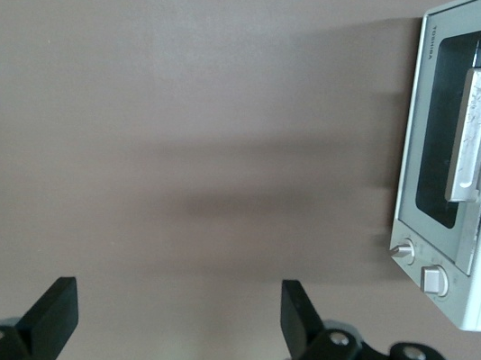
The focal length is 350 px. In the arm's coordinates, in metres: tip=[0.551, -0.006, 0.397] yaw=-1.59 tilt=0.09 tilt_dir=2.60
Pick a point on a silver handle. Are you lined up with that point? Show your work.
Silver handle: pixel (470, 130)
Spot straight below the gripper: (213, 142)
Error right in the image ≈ 0.260 m
Error up in the image ≈ 0.038 m
Image right, in the arm's axes = (cos(yaw), sin(yaw)) = (cos(-1.59), sin(-1.59)) = (-0.019, -1.000)
Image up, in the arm's axes = (-sin(yaw), cos(yaw)) = (1.000, -0.019)
Move = error right × image right + error up × image up = 0.260 × (-0.019, -1.000) + 0.038 × (1.000, -0.019) = (0.033, -0.261) m
New position = tip + move = (0.551, -0.006) + (0.033, -0.261) = (0.584, -0.267) m
Length of the move = √(0.033² + (-0.261)²) = 0.263 m
Lined up (within 0.02 m)? 0.263 ≥ 0.02, so no
